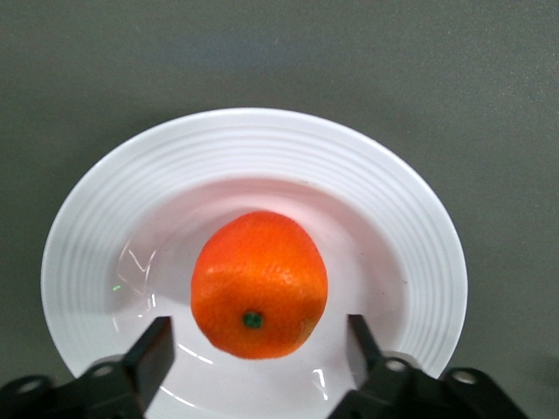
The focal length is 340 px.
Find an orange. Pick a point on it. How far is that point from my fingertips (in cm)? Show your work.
Where the fingertips would meet: at (260, 341), depth ≈ 16.4 cm
Orange: at (258, 284), depth ≈ 13.7 cm
Ahead = object depth - fingertip depth = 13.7 - 16.4 = -2.7 cm
Right of the fingertips ≈ 0.1 cm
Down from the fingertips ≈ -3.4 cm
Distance = √(ahead² + right² + down²) = √((-2.7)² + 0.1² + (-3.4)²) = 4.3 cm
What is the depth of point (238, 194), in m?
0.169
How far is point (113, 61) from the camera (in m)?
0.161
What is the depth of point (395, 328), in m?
0.186
